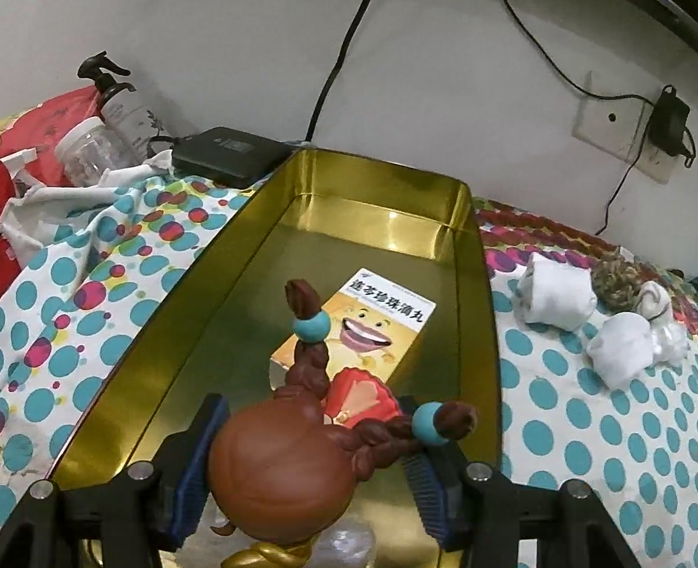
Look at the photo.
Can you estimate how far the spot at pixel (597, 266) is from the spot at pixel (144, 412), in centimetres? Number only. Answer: 37.8
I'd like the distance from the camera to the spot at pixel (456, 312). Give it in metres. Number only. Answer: 0.244
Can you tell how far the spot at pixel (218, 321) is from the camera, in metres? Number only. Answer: 0.206
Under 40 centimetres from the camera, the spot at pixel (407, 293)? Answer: yes
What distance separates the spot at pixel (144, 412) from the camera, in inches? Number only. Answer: 5.6
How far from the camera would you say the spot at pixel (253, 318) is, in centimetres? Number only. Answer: 21.3
